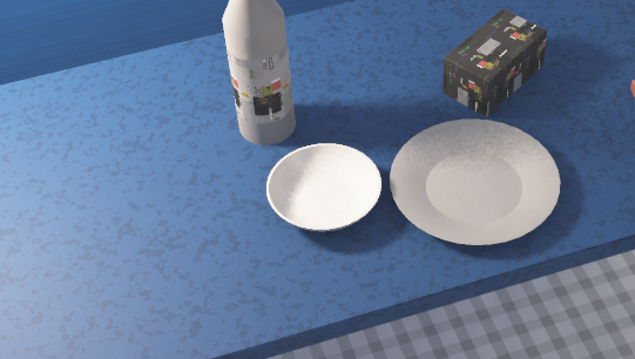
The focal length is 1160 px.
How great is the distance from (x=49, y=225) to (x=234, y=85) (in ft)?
0.950

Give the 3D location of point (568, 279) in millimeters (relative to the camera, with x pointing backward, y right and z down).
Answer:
(-2138, 465, 186)

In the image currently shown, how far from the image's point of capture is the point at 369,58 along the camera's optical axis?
1.635 metres

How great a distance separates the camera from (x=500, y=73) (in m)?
1.508

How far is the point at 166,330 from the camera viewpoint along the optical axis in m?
1.344

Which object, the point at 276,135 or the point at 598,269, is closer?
the point at 276,135

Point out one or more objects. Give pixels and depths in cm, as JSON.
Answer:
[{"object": "bottle", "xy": [257, 52], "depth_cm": 141.2}, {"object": "bowl", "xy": [323, 187], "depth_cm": 147.1}, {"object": "plate", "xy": [474, 182], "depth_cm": 146.0}, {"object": "box", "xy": [494, 62], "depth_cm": 151.6}]

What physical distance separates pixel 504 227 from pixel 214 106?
44.2cm

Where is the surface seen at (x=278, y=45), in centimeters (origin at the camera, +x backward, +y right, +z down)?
(-142.2, -4.8, -16.5)

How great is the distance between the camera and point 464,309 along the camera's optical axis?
2109 mm

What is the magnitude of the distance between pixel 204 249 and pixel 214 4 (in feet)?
2.060

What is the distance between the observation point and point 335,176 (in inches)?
58.30

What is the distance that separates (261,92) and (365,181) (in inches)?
6.81

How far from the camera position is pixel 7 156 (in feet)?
5.079

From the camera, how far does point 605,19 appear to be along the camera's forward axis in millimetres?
1661

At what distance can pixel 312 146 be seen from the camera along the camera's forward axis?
1.482m

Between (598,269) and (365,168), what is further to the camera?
(598,269)
